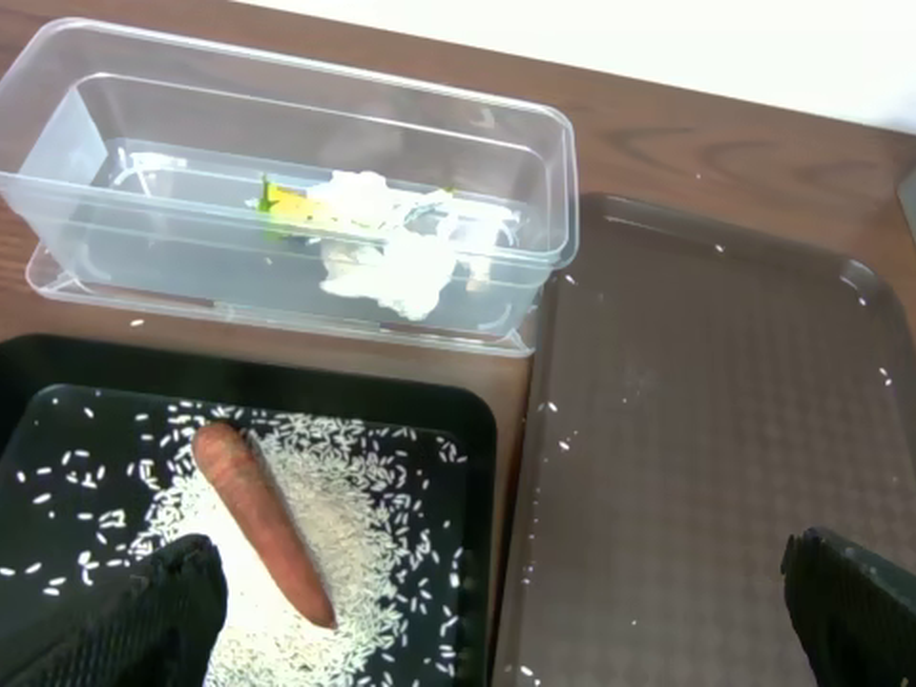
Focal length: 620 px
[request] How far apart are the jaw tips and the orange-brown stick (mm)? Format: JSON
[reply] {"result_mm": 251}
